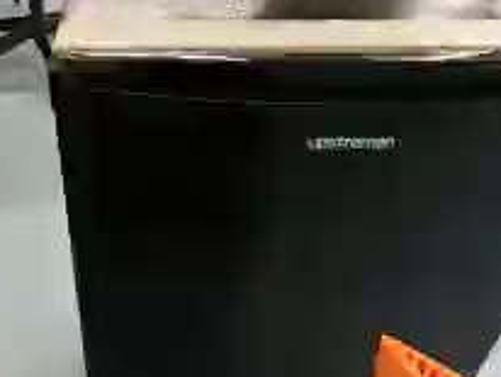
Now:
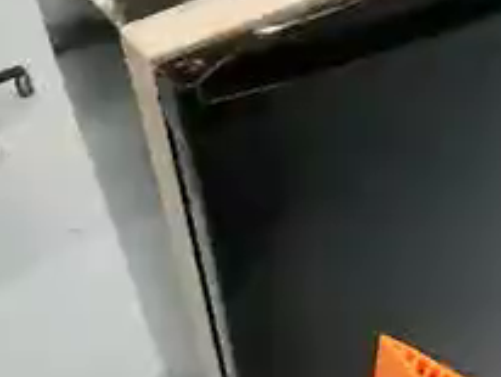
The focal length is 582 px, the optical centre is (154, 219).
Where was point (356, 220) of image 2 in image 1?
[184, 215]
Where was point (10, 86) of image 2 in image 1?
hidden
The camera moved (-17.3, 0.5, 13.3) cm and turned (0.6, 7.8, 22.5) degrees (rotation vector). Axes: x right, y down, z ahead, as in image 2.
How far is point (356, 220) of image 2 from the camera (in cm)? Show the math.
Same point in image 1: (184, 215)
Lens distortion: small
Without the rotation = (184, 215) rotated by (-0.6, -7.8, -22.5) degrees = (104, 225)
Shift in x = 104 - 356 = -252 px
Pixels from centre = 104 - 154 = -50 px
Depth = (focal length * move right - pixels from centre * move ahead) / shift = (582 * (-17.3) - (-50) * 13.3) / (-252) = (-10068.6 - (-665)) / (-252) = -9403.6 / (-252) = 37.3 cm
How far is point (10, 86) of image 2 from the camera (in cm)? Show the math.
Same point in image 1: hidden, so can't triangulate
Depth by eye ~ 199.1 cm
